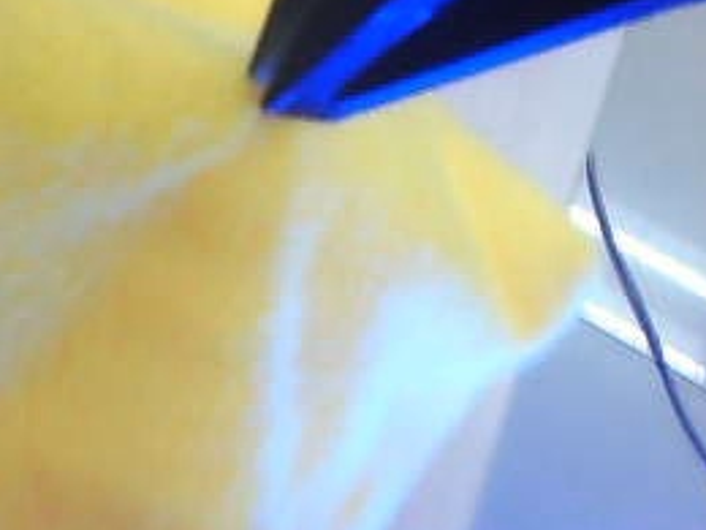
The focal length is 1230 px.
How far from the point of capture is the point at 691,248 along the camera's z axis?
1.431 m

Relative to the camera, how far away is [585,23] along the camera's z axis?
0.117 metres

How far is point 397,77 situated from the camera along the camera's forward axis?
0.128 metres

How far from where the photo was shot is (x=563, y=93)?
13.27 inches

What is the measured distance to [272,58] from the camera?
12.7cm
